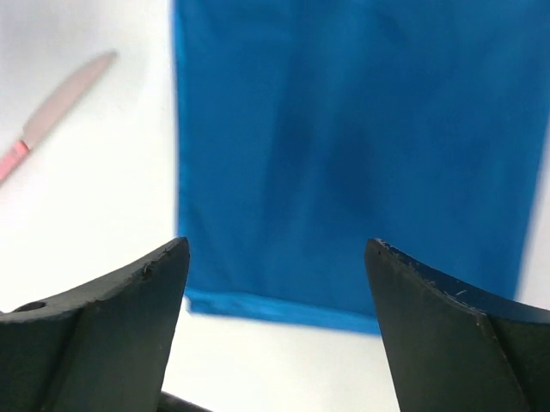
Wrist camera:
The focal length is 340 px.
To center on the shiny utensil at pixel (70, 92), the arm must translate left.
The estimated depth of the shiny utensil at pixel (70, 92) from the camera is 274 millimeters.
